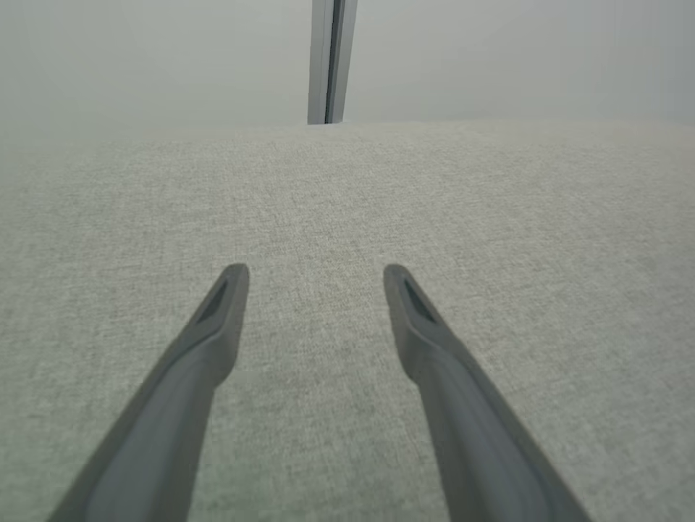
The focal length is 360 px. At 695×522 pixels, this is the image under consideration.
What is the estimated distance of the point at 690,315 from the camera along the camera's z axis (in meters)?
0.161

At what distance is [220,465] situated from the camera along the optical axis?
3.91 inches

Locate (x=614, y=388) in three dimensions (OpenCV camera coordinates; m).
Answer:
(0.096, 0.046, 0.131)

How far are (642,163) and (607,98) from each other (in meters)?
0.569

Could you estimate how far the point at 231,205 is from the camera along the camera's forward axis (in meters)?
0.189

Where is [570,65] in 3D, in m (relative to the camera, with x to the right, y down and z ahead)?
(0.405, -0.354, 0.639)

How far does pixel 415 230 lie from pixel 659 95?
872 millimetres

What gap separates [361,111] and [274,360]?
22.58 inches

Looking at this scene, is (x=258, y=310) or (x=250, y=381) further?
(x=258, y=310)

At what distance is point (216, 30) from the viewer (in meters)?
0.459

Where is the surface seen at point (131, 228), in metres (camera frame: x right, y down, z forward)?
(-0.107, -0.016, 0.168)

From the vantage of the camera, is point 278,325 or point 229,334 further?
point 278,325

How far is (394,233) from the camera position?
7.14 inches

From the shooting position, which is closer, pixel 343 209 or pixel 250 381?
pixel 250 381

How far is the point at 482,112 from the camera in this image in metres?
0.664

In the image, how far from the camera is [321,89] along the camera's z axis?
0.558 metres

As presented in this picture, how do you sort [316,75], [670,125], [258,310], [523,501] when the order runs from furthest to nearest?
[316,75] → [670,125] → [258,310] → [523,501]

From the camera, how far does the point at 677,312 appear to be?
16.2 centimetres

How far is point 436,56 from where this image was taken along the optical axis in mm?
577

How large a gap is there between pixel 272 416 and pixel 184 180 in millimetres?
155

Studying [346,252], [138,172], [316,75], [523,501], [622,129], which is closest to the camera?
[523,501]

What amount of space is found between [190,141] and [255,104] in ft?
1.073

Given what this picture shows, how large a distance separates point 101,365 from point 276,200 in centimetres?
11.5
